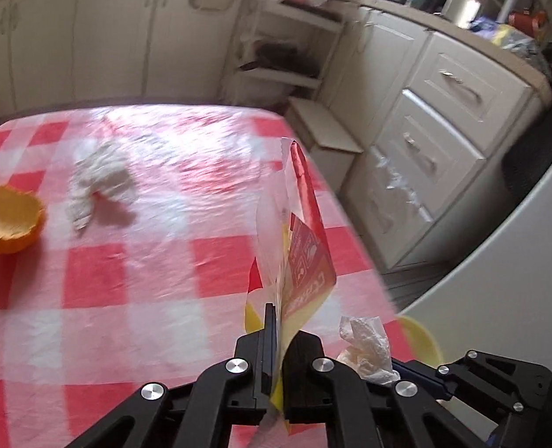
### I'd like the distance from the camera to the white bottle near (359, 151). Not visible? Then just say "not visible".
not visible

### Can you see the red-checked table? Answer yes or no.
yes

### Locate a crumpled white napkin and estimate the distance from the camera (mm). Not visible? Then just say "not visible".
(99, 182), 207 mm

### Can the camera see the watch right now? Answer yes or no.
no

